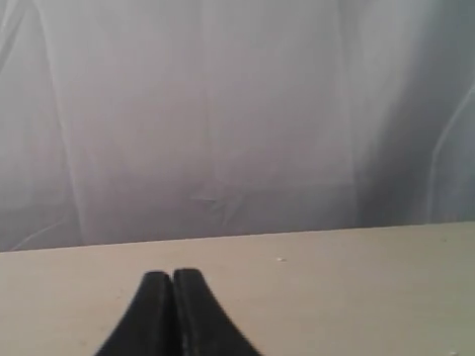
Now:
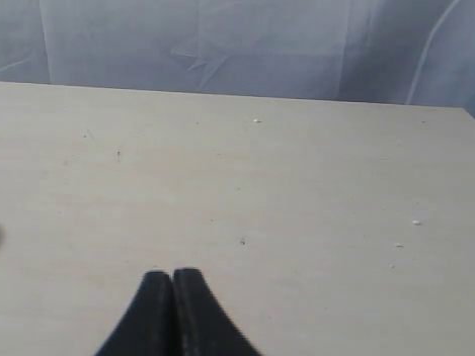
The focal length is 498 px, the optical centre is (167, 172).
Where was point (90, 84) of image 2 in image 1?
[119, 237]
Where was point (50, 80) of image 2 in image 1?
[82, 238]
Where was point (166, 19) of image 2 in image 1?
[183, 171]
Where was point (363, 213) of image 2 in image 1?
[400, 352]
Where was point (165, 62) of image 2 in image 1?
[187, 208]
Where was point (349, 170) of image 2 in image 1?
[379, 304]
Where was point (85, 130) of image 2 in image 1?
[118, 291]
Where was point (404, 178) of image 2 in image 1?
[435, 307]
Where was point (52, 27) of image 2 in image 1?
[80, 191]
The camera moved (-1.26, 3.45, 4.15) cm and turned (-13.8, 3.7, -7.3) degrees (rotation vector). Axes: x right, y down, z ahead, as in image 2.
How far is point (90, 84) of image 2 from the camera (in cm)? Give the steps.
In image 1: (119, 237)
Lens distortion: small
Corrected for the turn = (119, 237) rotated by (13.8, -3.7, 7.3) degrees = (86, 108)
Shift in y = 108 - 84 = 24 px
Pixels from centre = 108 - 172 = -64 px
Depth = (focal length * move down - pixels from centre * move ahead) / shift = (498 * 3.45 - (-64) * 4.15) / 24 = (1718.1 - (-265.6)) / 24 = 1983.7 / 24 = 82.7 cm
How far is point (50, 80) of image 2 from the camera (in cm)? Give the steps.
In image 1: (82, 238)
Lens distortion: small
Corrected for the turn = (82, 238) rotated by (13.8, -3.7, 7.3) degrees = (48, 104)
Shift in y = 104 - 80 = 24 px
Pixels from centre = 104 - 172 = -68 px
Depth = (focal length * move down - pixels from centre * move ahead) / shift = (498 * 3.45 - (-68) * 4.15) / 24 = (1718.1 - (-282.2)) / 24 = 2000.3 / 24 = 83.3 cm
